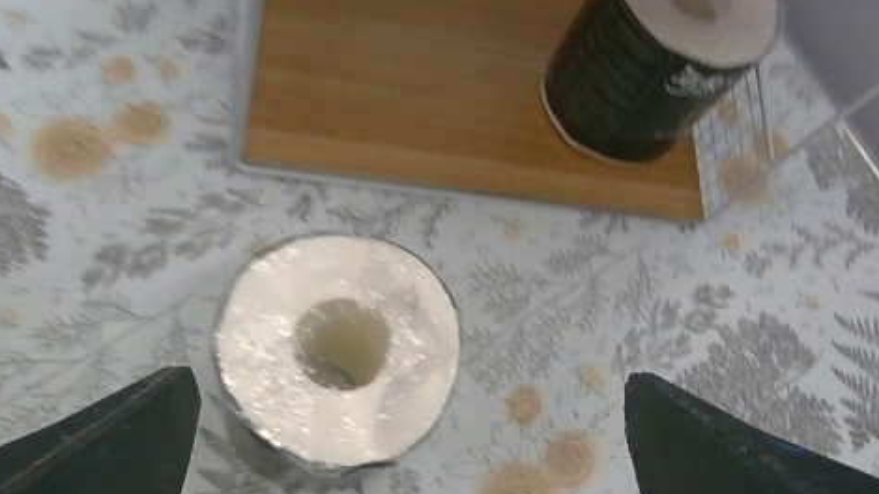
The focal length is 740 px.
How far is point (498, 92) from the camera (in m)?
0.47
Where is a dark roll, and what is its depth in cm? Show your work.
Pixel: (337, 348)
Edges: (216, 360), (459, 360)
Apparent span = 459 - 216 = 243 px
Physical span ≈ 9.6 cm
Depth = focal length · physical span / apparent span = 740 · 9.6 / 243 = 29.2 cm
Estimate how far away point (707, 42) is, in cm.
37.5
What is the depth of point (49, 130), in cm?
40.5
